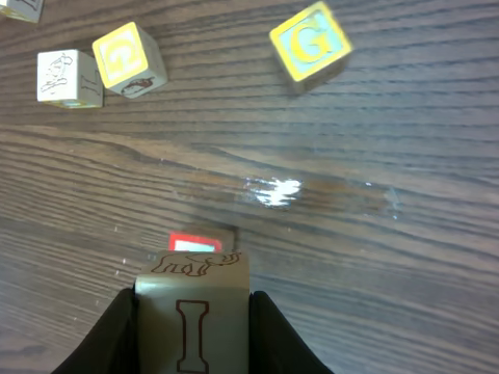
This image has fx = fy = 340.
- With depth measured from the camera, does `depth(the plain cube located at (68, 77)) > depth(the pale cube located at (191, 311))` hold?
A: yes
B: no
- A
- Seen from the camera, in which direction would pushing the plain cube located at (68, 77) sideways first bring it nearer to the pale cube located at (191, 311): right or left?
A: left
B: right
- B
- Seen from the camera, does reaching the plain cube located at (68, 77) from its left put the hand between the pale cube located at (191, 311) and the plain cube located at (68, 77)?
A: yes
B: no
- B
